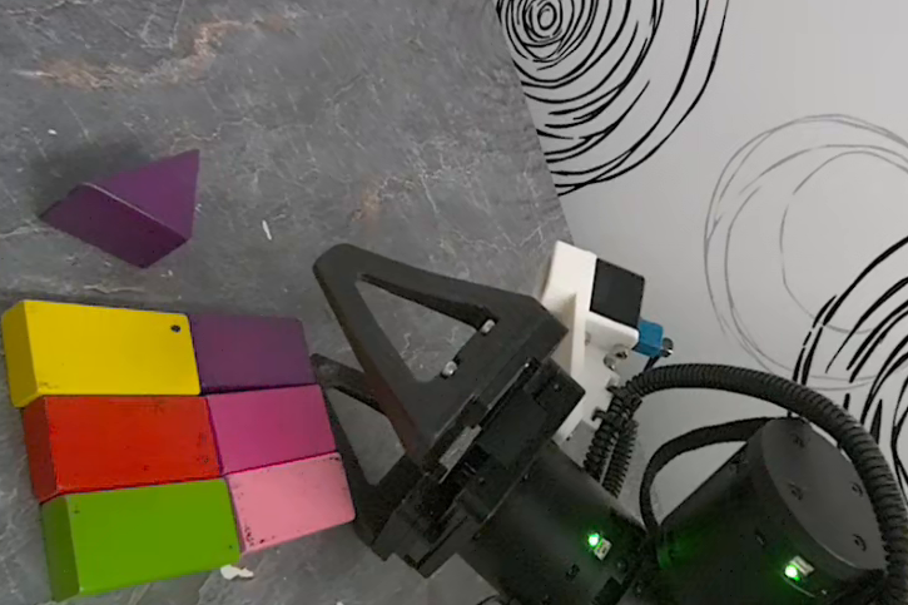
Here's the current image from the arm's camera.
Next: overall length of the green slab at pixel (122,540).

around 61 mm

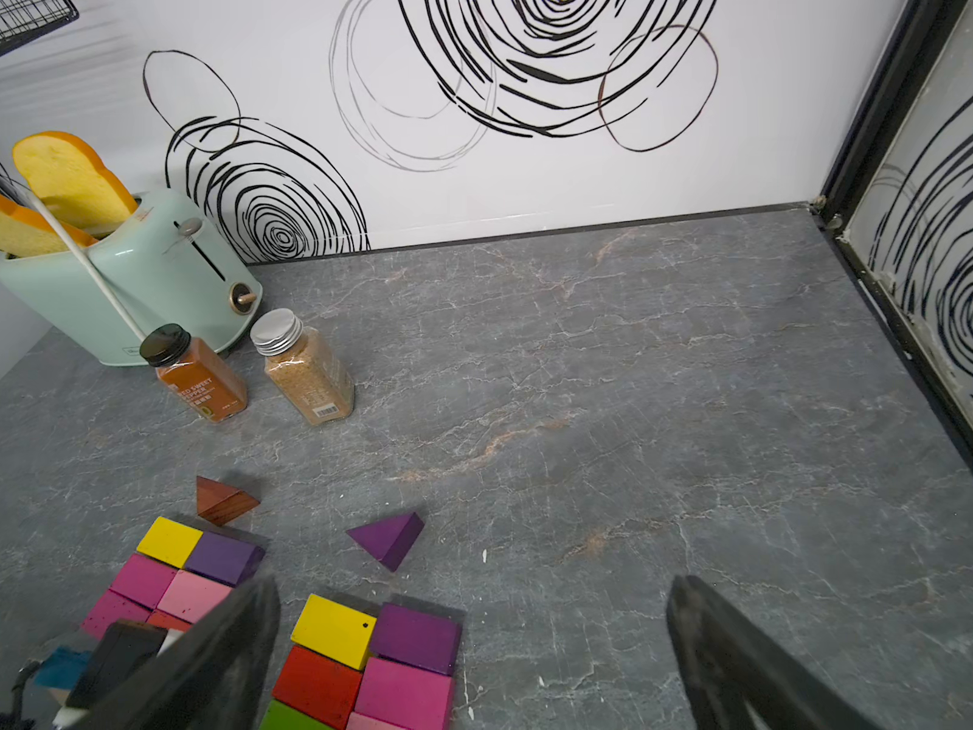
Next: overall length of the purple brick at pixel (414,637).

around 62 mm

